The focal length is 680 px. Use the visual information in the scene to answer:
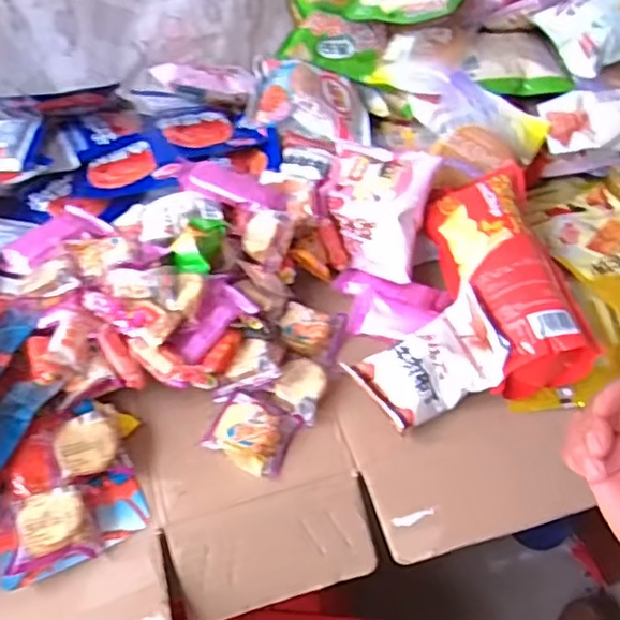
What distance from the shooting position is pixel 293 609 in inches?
26.80

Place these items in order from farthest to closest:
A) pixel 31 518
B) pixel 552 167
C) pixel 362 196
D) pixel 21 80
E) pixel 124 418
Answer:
1. pixel 21 80
2. pixel 552 167
3. pixel 362 196
4. pixel 124 418
5. pixel 31 518

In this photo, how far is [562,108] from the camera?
647mm

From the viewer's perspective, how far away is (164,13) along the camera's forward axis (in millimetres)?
771

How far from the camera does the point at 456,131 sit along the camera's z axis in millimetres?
632

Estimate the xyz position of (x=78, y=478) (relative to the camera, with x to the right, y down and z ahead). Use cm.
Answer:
(-15.6, 11.5, 46.8)

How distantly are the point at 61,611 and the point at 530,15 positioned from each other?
2.201 feet

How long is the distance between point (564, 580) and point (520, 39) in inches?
27.31

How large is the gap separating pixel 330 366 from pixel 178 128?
0.34 m

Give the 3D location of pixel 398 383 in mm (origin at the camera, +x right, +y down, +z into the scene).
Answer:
(67, 55, 505)

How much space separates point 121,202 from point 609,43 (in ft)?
1.61

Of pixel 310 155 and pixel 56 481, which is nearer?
pixel 56 481

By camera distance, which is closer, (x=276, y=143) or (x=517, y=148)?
(x=517, y=148)

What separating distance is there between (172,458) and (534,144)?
0.43 m

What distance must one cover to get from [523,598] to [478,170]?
604 millimetres

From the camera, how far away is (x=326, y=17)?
72.0cm

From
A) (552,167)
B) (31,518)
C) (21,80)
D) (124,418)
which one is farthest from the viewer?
(21,80)

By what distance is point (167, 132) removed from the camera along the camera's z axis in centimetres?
72.0

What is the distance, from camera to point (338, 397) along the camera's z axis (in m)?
0.52

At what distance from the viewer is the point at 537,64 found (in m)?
0.70

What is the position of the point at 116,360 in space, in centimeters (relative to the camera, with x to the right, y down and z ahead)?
(-14.1, 3.8, 50.5)

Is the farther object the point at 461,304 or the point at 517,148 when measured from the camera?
the point at 517,148

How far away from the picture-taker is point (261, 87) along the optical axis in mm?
688
